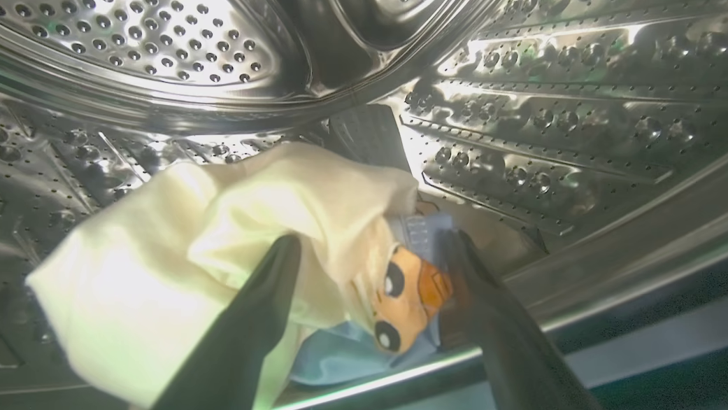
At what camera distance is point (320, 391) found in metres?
0.127

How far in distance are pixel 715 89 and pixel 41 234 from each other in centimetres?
40.3

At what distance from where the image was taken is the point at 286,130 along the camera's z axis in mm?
354

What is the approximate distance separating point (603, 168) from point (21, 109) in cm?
41.9

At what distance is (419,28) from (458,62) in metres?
0.052

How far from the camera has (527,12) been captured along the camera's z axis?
258 millimetres

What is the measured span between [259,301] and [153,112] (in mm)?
326

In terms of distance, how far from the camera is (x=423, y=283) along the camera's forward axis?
9.3 centimetres

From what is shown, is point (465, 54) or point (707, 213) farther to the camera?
point (465, 54)

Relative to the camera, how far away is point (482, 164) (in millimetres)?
264

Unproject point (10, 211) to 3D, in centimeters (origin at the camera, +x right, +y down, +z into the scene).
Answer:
(-23.5, 0.4, 23.0)

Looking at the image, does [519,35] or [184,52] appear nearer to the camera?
[519,35]

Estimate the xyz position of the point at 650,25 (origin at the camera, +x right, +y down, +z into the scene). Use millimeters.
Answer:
(163, -102, 180)

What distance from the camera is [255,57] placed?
0.322 m

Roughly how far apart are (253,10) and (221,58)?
0.060 meters

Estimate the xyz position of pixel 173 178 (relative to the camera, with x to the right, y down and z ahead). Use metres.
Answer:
(-0.062, -0.009, 0.113)

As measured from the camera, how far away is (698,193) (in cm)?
9.1

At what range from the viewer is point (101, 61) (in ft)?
0.979

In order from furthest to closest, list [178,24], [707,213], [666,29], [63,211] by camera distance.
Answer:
[178,24] → [63,211] → [666,29] → [707,213]

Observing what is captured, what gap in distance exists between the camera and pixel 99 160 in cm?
28.5

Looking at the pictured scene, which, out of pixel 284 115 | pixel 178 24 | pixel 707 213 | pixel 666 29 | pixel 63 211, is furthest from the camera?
pixel 284 115

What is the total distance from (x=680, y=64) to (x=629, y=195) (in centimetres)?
7.3
